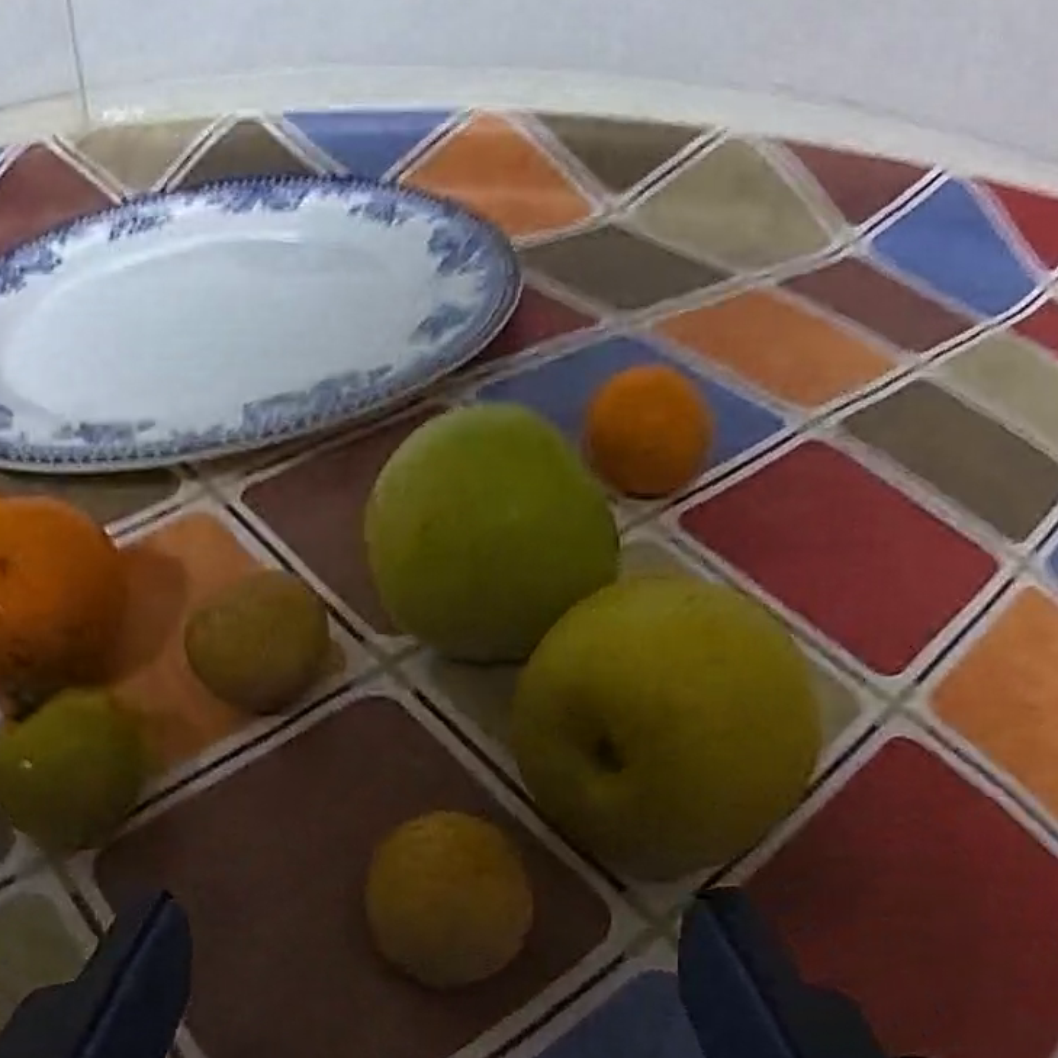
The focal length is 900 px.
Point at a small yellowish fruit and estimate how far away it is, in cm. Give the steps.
Location: (449, 894)
Opposite edges: (407, 821), (486, 979)
Span in the image = √((486 − 407)² + (979 − 821)²) = 177 px
True span ≈ 2.7 cm
Distance from the camera = focal length × true span ÷ span in the image = 900 × 2.7 ÷ 177 = 13.7 cm
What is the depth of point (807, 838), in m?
0.155
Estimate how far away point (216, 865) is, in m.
0.153
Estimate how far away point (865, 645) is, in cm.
18.8
